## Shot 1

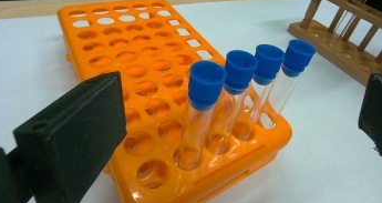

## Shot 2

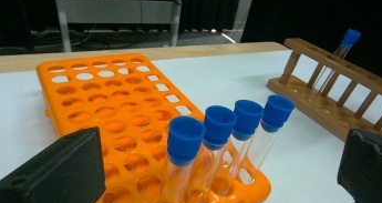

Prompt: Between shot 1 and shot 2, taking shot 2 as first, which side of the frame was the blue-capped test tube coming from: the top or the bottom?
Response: the bottom

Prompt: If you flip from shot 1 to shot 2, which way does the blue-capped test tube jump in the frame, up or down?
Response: down

